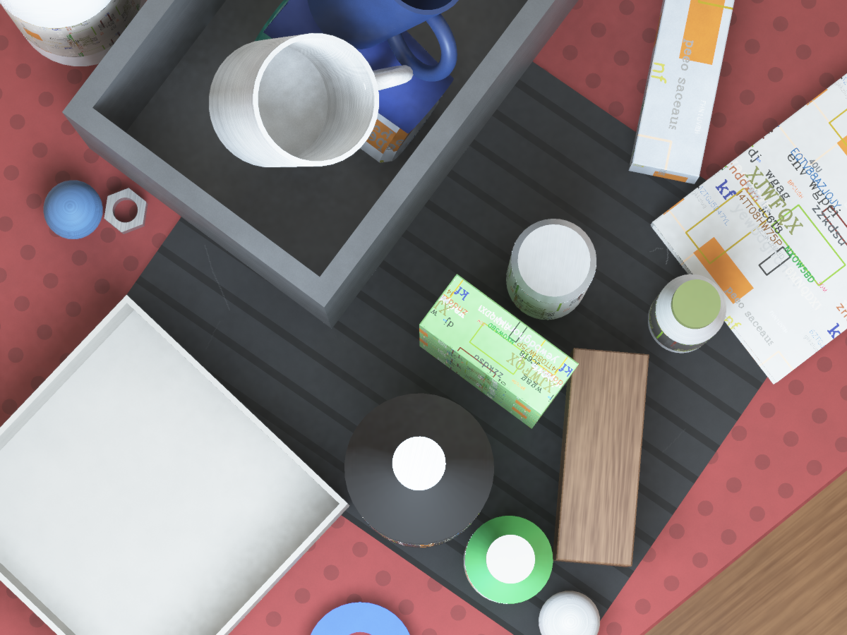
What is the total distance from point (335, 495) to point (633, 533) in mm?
191

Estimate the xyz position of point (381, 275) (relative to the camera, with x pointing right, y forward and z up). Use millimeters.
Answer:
(-28, 2233, 28)

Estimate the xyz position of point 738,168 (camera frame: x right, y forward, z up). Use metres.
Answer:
(0.206, 2.217, 0.097)

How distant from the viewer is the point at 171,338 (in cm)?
217.1

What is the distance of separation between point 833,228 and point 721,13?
158 millimetres

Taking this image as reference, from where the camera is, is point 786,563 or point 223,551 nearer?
point 223,551

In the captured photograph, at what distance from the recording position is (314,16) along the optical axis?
2095 millimetres

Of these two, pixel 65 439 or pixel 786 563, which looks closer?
pixel 65 439

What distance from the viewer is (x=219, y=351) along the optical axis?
222.9 centimetres

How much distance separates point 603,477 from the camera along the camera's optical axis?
84.77 inches

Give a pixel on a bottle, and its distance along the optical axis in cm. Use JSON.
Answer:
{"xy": [419, 469], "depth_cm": 191.2}

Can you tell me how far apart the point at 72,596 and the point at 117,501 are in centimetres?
6.9

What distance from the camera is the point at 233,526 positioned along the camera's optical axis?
221.6 cm

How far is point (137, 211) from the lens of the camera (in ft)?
7.296

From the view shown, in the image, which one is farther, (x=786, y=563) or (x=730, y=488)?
(x=786, y=563)

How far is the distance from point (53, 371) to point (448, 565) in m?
0.289

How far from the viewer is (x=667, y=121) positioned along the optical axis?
219.9 cm

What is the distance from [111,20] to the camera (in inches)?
84.18
